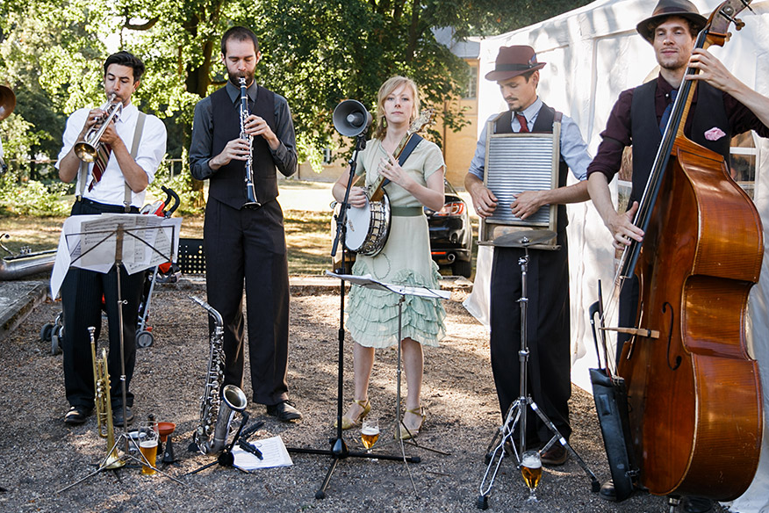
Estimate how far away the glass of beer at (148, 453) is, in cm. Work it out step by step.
Opposite edges: (152, 431), (151, 474)
Actual span ~ 21.4 cm
Span in the image = sqrt((152 - 151)**2 + (474 - 431)**2) = 43 px
Focal length ~ 790 px
Distance = focal length * actual span / span in the image = 790 * 21.4 / 43 = 393.2 cm
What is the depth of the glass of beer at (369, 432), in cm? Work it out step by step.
Opposite edges: (367, 419), (370, 449)
Actual span ~ 15.1 cm
Span in the image = sqrt((370 - 367)**2 + (449 - 419)**2) = 30 px
Distance = focal length * actual span / span in the image = 790 * 15.1 / 30 = 397.6 cm
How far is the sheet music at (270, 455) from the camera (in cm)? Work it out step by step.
Opposite edges: (233, 463), (289, 455)
Actual span ~ 29.6 cm
Span in the image = sqrt((289 - 233)**2 + (463 - 455)**2) = 57 px
Distance = focal length * actual span / span in the image = 790 * 29.6 / 57 = 410.2 cm
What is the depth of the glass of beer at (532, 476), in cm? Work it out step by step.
Opposite edges: (530, 450), (533, 501)
Actual span ~ 22.8 cm
Span in the image = sqrt((533 - 530)**2 + (501 - 450)**2) = 51 px
Distance = focal length * actual span / span in the image = 790 * 22.8 / 51 = 353.2 cm
